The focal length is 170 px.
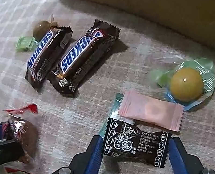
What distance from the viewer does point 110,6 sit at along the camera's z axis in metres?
0.18

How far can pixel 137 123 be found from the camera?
0.13 meters

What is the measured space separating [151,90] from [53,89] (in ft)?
0.34

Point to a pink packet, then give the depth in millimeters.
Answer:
(152, 114), 120 millimeters

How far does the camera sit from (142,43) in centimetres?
15.4

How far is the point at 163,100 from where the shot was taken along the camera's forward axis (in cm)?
13.0

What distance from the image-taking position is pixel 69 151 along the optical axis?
14.4cm

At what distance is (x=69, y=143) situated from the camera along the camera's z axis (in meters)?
0.15

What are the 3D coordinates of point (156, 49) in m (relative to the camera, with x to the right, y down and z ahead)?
(0.044, -0.035, 0.147)

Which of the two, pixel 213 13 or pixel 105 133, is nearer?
pixel 213 13

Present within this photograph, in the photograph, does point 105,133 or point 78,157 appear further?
point 105,133

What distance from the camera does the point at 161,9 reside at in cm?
12.6

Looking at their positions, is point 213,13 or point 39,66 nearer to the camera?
point 213,13

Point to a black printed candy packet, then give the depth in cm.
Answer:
(137, 146), 11.4 cm

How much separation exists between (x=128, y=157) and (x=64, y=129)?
0.07 m

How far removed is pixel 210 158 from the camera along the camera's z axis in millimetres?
99

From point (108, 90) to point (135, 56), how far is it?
0.04 metres

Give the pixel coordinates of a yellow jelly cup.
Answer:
[187,85]

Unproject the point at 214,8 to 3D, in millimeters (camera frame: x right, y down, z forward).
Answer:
(67, -54, 83)

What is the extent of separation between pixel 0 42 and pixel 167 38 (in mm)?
294
